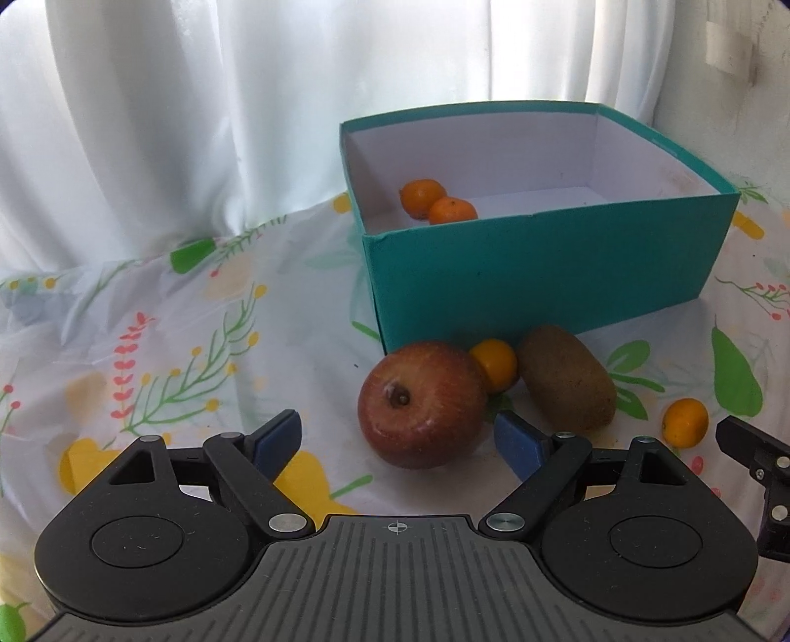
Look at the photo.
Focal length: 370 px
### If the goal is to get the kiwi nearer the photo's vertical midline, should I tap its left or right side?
Right.

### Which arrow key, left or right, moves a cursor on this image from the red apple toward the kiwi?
Right.

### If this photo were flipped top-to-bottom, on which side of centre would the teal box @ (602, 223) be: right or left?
Right.

